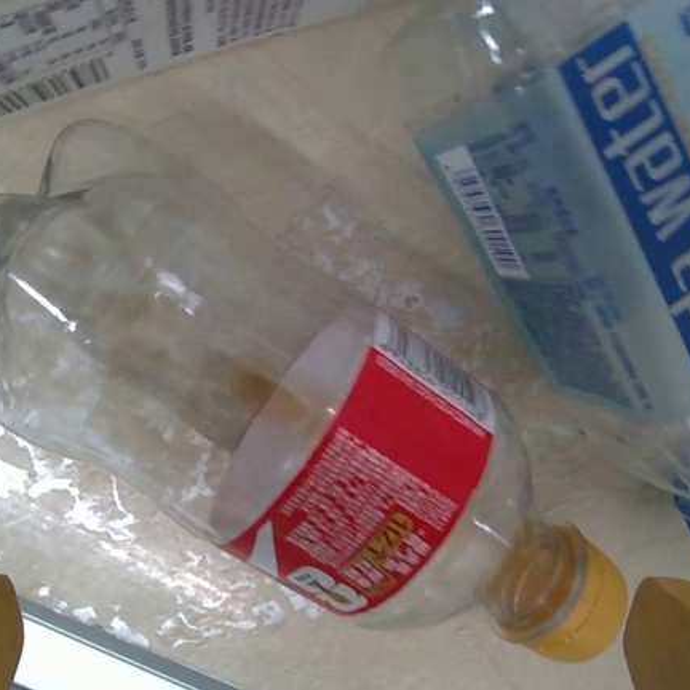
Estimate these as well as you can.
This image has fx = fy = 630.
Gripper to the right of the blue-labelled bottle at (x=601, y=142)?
nope

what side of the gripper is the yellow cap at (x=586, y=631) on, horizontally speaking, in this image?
right

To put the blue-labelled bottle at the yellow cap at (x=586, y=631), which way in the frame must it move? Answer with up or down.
down

